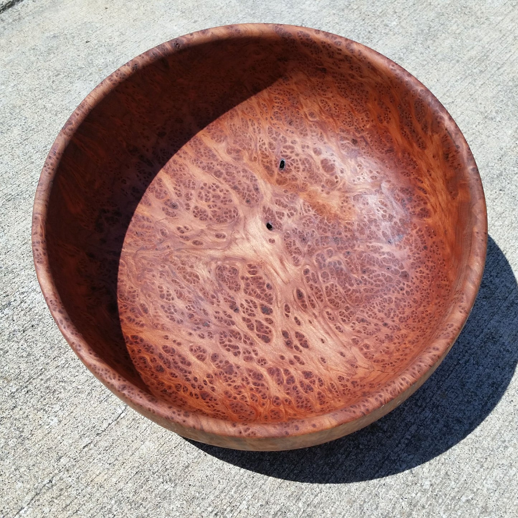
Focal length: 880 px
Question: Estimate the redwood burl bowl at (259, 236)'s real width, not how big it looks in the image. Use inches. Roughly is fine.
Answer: 12 inches.

